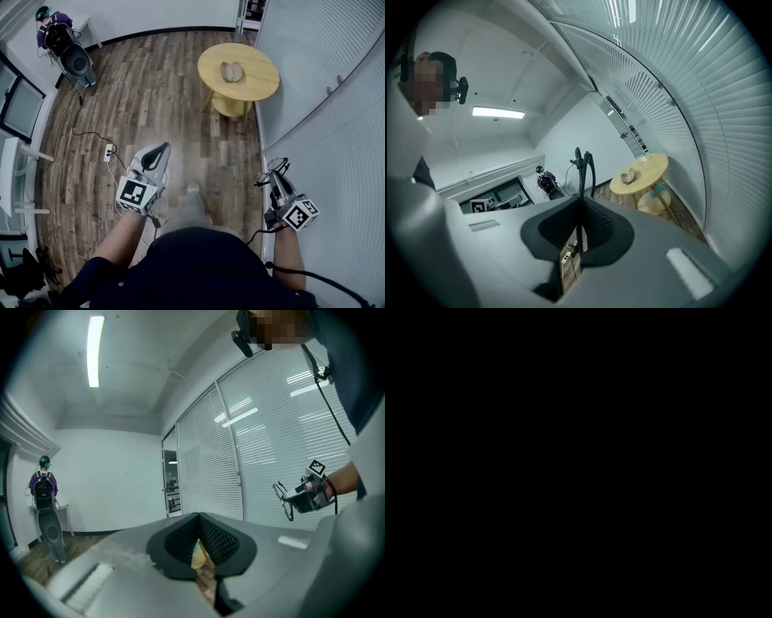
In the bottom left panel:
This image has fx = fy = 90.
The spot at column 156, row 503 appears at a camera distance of two hundred nineteen centimetres.
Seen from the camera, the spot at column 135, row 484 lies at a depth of one hundred ninety-eight centimetres.
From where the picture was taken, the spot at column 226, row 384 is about eighty-four centimetres away.
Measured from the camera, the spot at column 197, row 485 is one hundred twenty-eight centimetres away.
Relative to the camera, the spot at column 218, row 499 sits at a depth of ninety-eight centimetres.
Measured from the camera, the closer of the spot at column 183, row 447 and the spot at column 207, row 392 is the spot at column 207, row 392.
